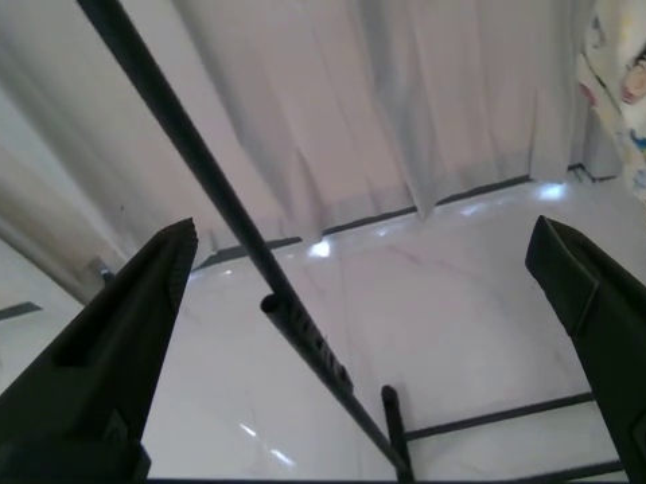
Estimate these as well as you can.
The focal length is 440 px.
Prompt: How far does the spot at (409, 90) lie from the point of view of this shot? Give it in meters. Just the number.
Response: 1.146

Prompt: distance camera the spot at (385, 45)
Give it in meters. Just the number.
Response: 1.046

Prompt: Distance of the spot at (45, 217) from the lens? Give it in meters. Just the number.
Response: 1.377

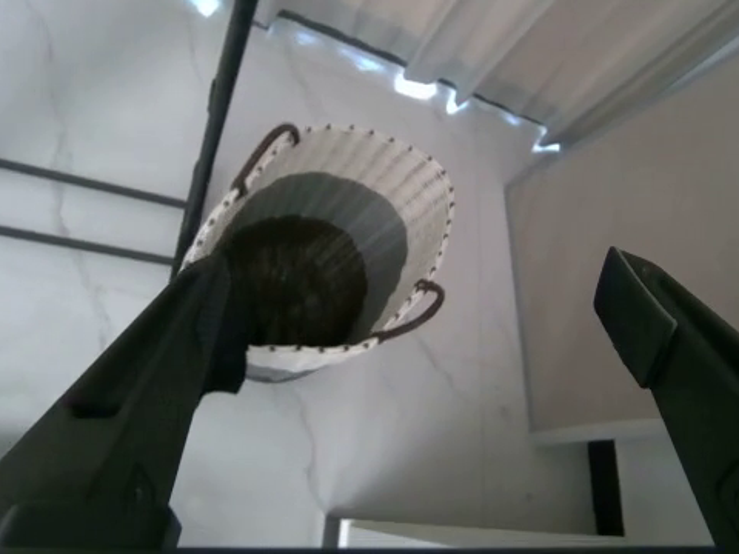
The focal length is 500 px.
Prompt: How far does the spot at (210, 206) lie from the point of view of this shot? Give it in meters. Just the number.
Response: 1.149

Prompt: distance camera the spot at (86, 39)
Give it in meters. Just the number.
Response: 1.149

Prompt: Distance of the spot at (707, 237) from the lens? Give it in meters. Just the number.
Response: 1.047

